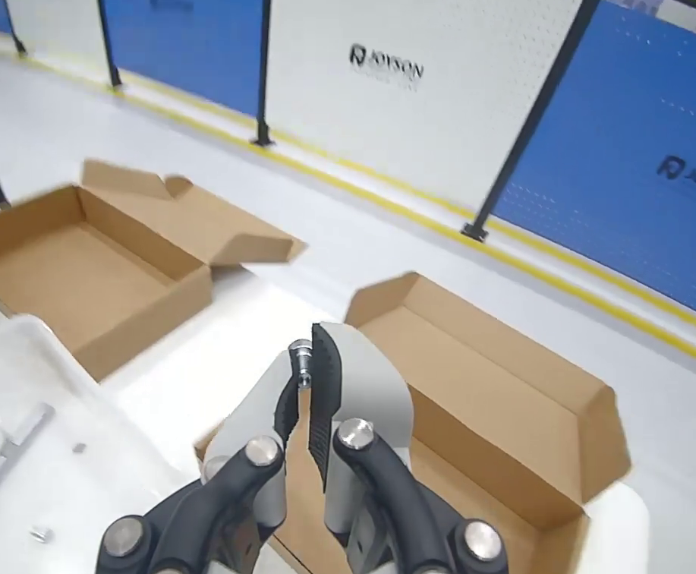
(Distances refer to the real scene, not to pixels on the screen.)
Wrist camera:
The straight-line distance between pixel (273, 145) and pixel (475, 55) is 1.0 metres.
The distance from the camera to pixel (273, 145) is 2.0 metres.
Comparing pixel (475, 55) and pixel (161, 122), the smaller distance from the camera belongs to pixel (475, 55).
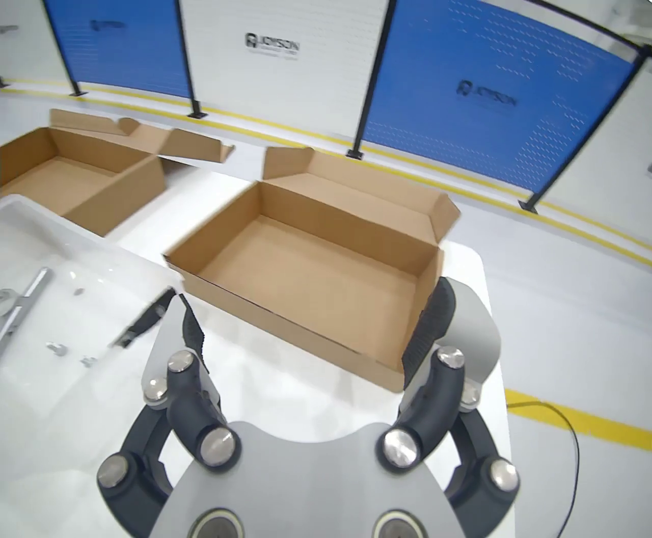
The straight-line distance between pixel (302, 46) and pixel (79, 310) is 1.7 metres.
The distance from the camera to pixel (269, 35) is 1.4 metres.
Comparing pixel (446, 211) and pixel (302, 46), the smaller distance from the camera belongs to pixel (446, 211).
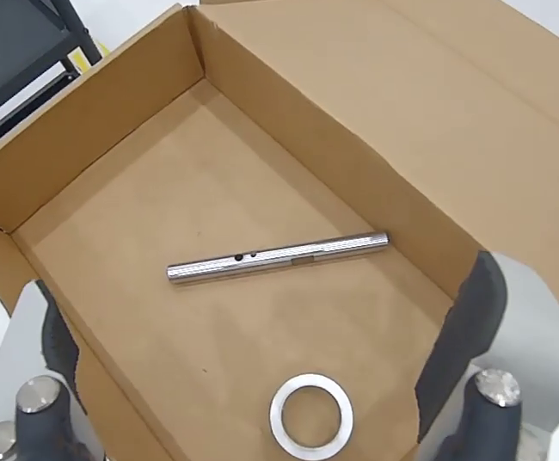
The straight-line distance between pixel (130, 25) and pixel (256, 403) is 1.1 metres.
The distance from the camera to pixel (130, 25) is 1.0 metres.
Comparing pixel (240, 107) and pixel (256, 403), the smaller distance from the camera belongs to pixel (256, 403).
